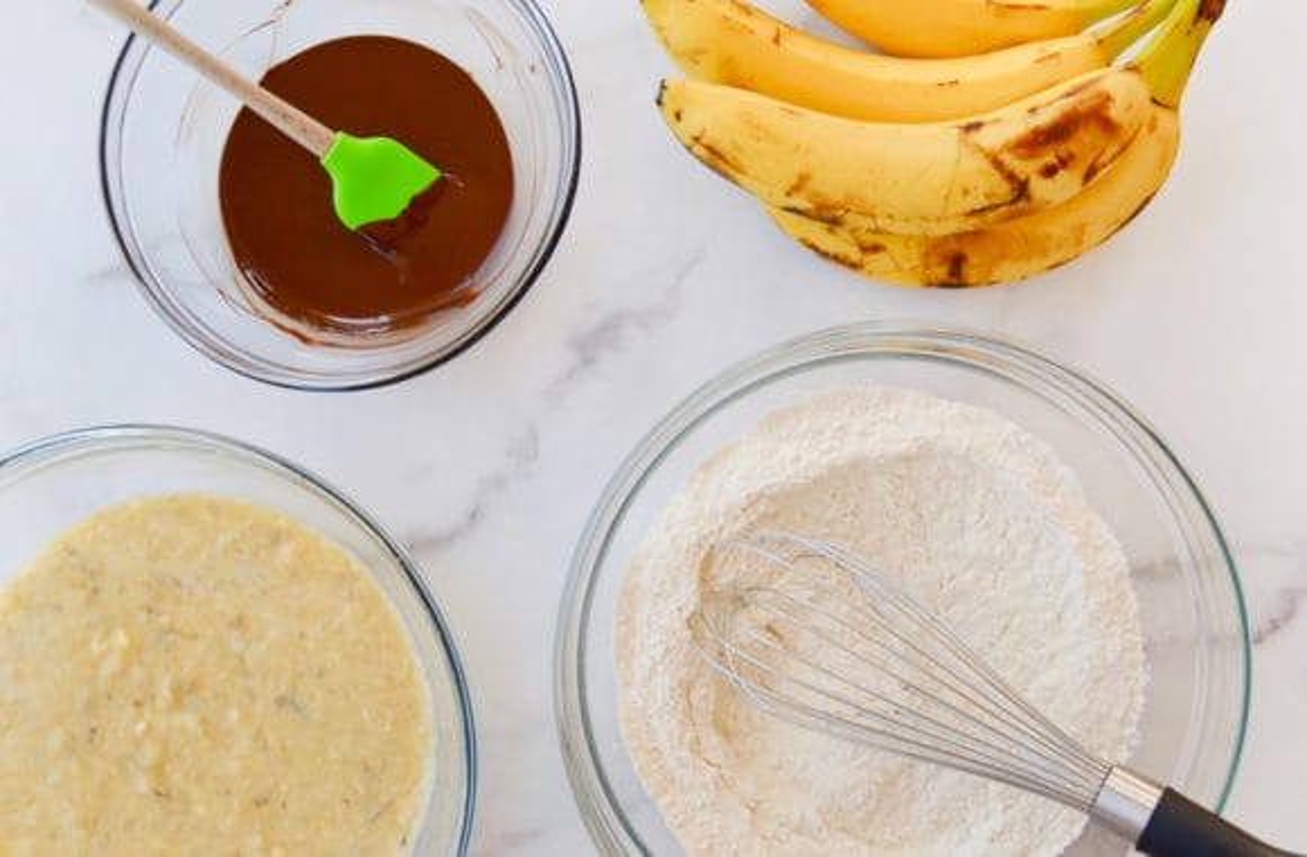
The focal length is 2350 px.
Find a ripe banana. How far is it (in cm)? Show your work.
Location: (911, 154)
Edge pixels: (695, 154), (1123, 149)
Size in pixels = sqrt((1123 - 695)^2 + (154 - 149)^2) = 428 px
Actual size ≈ 15.5 cm
Depth = focal length * actual size / size in pixels = 2350 * 15.5 / 428 = 85.1 cm
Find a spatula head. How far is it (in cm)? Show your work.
Location: (375, 179)
Edge pixels: (332, 179), (438, 177)
Size in pixels = sqrt((438 - 332)^2 + (179 - 177)^2) = 106 px
Actual size ≈ 4.0 cm
Depth = focal length * actual size / size in pixels = 2350 * 4.0 / 106 = 88.7 cm
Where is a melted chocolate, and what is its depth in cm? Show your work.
Location: (384, 251)
Edge pixels: (280, 312), (454, 64)
Size in pixels = sqrt((454 - 280)^2 + (312 - 64)^2) = 303 px
Actual size ≈ 11.8 cm
Depth = focal length * actual size / size in pixels = 2350 * 11.8 / 303 = 91.5 cm
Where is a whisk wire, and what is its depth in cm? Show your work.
Location: (886, 666)
Edge pixels: (710, 594), (1098, 788)
Size in pixels = sqrt((1098 - 710)^2 + (788 - 594)^2) = 434 px
Actual size ≈ 16.4 cm
Depth = focal length * actual size / size in pixels = 2350 * 16.4 / 434 = 88.8 cm
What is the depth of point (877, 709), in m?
0.89
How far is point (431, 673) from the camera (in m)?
0.90
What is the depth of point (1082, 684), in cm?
88.6
